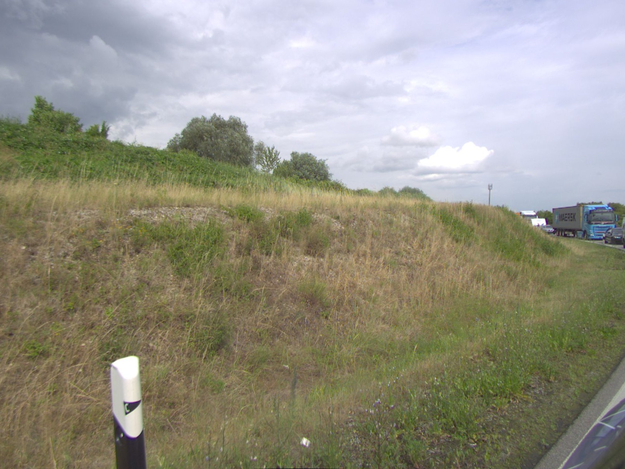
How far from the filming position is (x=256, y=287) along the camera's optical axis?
20.1 ft

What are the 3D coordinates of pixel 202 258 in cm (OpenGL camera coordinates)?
(-185, -38, -643)

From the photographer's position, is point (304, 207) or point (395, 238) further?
point (395, 238)

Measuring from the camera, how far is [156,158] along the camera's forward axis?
2136cm

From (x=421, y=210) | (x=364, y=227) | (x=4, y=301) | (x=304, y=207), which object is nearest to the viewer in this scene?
(x=4, y=301)

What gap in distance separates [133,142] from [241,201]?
16.7 meters

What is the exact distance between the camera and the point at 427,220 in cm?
1465

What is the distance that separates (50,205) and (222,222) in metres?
2.93

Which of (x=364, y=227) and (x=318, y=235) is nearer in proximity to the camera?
(x=318, y=235)

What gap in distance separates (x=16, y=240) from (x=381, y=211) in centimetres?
996

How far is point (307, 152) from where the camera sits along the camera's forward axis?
74.4 metres

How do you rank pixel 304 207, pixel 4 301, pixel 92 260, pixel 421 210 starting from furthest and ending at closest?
pixel 421 210
pixel 304 207
pixel 92 260
pixel 4 301

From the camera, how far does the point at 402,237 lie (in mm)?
11403

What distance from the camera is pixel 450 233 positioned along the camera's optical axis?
46.2ft

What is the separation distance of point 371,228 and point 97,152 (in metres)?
15.6

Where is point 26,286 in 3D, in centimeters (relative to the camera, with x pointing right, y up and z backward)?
(-354, -62, -469)

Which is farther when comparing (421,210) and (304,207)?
(421,210)

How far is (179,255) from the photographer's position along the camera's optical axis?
628cm

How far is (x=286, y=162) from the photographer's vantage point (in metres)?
65.6

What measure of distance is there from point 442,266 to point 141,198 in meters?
8.03

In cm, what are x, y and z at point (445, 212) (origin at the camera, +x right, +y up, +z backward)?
(579, 92, -1715)

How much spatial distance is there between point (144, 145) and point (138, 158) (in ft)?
10.9

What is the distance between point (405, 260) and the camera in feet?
33.3
